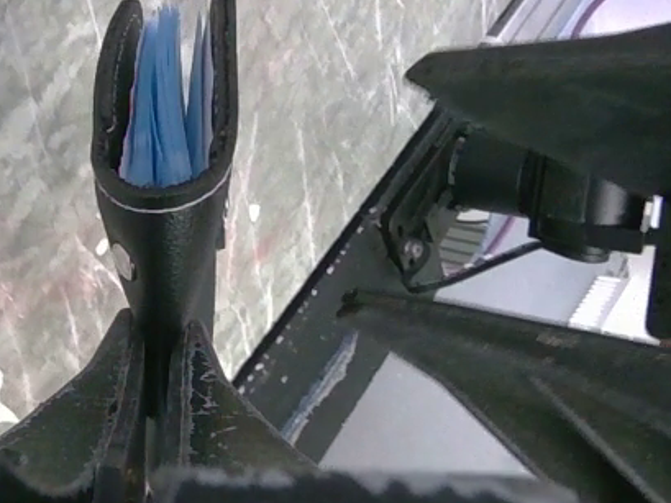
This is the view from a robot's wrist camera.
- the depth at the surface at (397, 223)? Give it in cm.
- About 52cm.
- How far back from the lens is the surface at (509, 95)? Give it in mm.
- About 166mm.
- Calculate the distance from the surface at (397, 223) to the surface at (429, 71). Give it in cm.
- About 36cm.
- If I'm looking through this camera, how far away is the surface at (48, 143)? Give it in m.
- About 0.29m.
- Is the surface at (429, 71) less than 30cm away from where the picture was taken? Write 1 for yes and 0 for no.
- 1
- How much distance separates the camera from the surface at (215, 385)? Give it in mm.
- About 99mm.
